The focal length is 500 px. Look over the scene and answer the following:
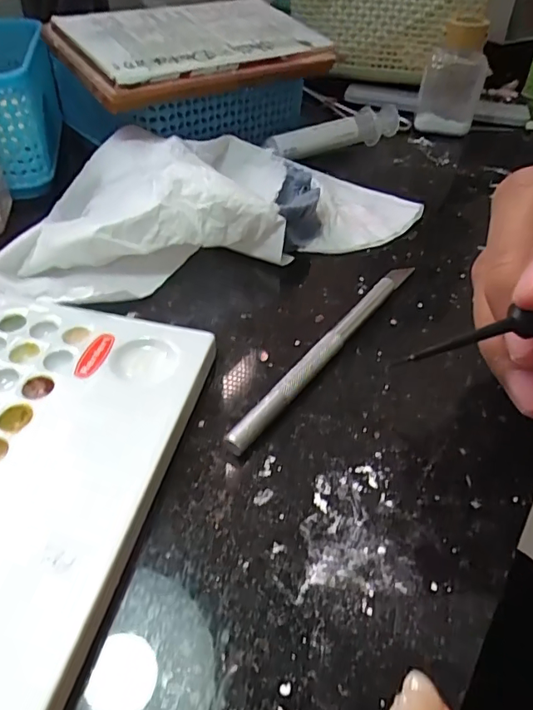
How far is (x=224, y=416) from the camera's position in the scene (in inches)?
7.08

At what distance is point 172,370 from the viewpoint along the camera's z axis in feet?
0.604

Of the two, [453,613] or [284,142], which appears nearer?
[453,613]

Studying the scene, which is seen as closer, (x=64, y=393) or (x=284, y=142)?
(x=64, y=393)

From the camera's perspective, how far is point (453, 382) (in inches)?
7.79

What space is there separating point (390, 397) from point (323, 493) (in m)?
0.050

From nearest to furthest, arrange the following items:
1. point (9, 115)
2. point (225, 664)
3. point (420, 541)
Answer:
point (225, 664) → point (420, 541) → point (9, 115)

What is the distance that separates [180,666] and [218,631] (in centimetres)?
1.2

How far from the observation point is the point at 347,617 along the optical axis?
0.437ft

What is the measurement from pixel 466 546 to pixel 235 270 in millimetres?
157

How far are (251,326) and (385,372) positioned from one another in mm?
59

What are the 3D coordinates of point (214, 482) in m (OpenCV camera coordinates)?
(-0.017, 0.041, 0.160)

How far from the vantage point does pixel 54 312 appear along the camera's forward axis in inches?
7.85

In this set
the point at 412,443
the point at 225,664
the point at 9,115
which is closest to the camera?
the point at 225,664

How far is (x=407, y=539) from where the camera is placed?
0.150 metres

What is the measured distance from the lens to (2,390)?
17.0 centimetres

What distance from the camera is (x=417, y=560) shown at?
145 mm

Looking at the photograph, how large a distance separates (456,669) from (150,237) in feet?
0.629

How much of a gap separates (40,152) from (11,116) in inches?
0.96

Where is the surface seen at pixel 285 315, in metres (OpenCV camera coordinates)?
(0.008, -0.018, 0.223)

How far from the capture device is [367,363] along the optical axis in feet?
0.664

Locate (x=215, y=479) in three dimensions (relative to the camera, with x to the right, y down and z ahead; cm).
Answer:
(-1.6, 4.0, 16.1)

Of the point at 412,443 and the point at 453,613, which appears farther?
the point at 412,443
